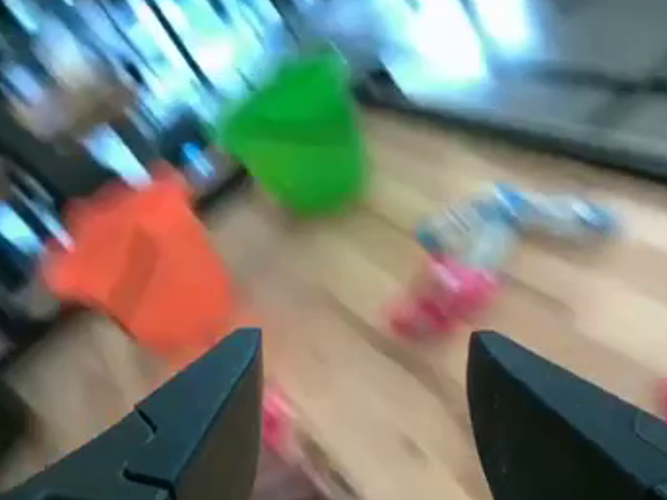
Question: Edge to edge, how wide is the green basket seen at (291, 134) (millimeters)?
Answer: 164mm

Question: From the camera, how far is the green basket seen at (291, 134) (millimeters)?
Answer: 610mm

